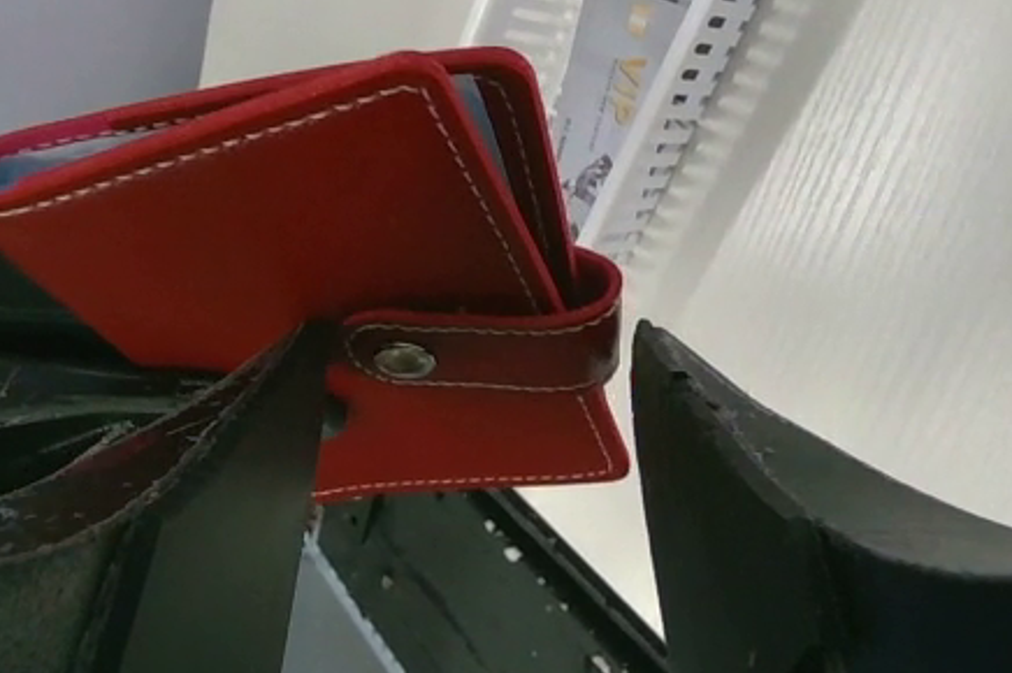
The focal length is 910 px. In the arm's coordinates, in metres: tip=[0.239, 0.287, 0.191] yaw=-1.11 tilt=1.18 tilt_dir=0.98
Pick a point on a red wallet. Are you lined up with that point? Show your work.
Red wallet: pixel (379, 200)
Spot straight below the gripper: (478, 344)
Offset right in the picture ≈ 0.016 m, after correcting for the viewing angle (in raw pixels, the point is left of the landing spot)
Offset up in the picture ≈ 0.021 m
Picture right, in the arm's axes = (cos(yaw), sin(yaw)) = (cos(-1.11), sin(-1.11)) = (0.445, -0.896)
Picture up, in the arm's axes = (-sin(yaw), cos(yaw)) = (0.896, 0.445)
Move = offset right * picture right + offset up * picture up = 0.016 * (0.445, -0.896) + 0.021 * (0.896, 0.445) = (0.026, -0.005) m
Target = tip + move = (0.239, 0.287) + (0.026, -0.005) = (0.265, 0.282) m
Length of the move = sqrt(0.026^2 + (-0.005)^2) = 0.026 m
Lined up (within 0.02 m)? 0.026 >= 0.02, so no
